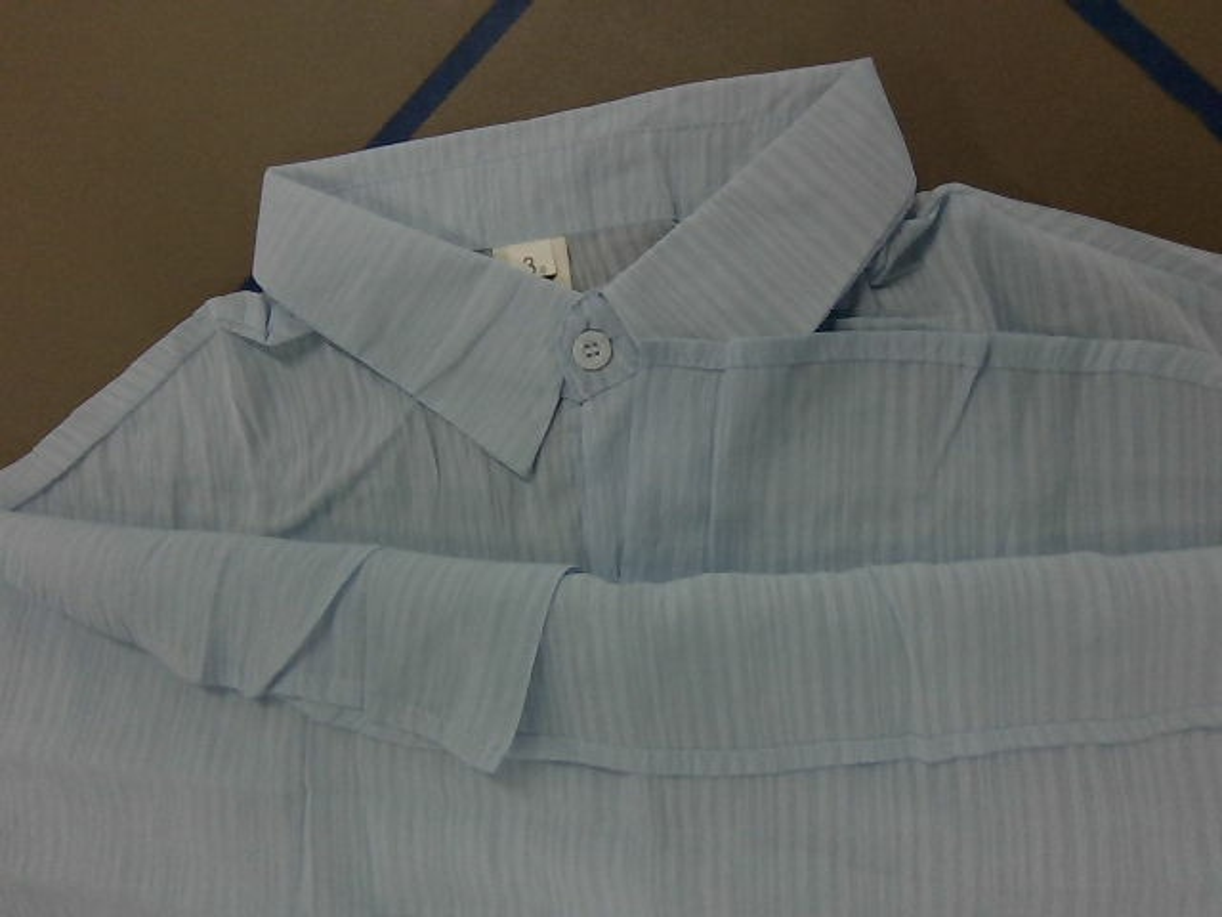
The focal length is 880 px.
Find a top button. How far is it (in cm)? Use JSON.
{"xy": [592, 348], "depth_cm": 28.6}
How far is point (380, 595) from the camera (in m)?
0.298
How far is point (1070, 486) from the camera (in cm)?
26.1
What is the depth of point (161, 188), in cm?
31.9
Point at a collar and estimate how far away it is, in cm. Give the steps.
Location: (783, 180)
Edges: (325, 336), (898, 220)
Size in pixels = sqrt((898 - 325)^2 + (336 - 220)^2) = 585 px
True size: about 19.1 cm
Depth = focal length * true size / size in pixels = 880 * 19.1 / 585 = 28.7 cm
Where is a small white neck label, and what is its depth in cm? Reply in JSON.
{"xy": [541, 256], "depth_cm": 29.1}
